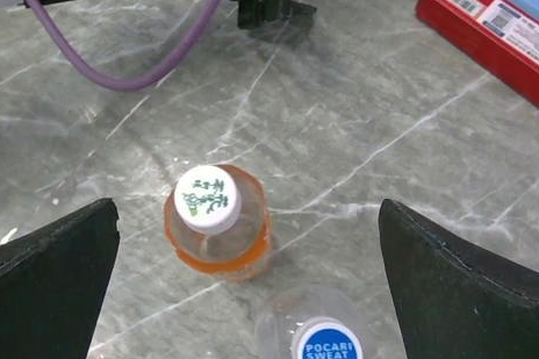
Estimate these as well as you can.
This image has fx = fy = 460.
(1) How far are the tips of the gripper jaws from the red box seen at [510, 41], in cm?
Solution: ~40 centimetres
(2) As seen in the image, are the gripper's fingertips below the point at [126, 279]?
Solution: nope
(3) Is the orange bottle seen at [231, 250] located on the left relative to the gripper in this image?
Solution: yep
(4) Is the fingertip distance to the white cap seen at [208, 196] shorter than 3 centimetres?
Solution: nope
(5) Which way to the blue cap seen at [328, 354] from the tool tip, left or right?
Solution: right
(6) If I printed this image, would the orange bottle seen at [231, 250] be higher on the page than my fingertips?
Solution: nope
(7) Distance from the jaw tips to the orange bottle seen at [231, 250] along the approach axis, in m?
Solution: ~0.03 metres
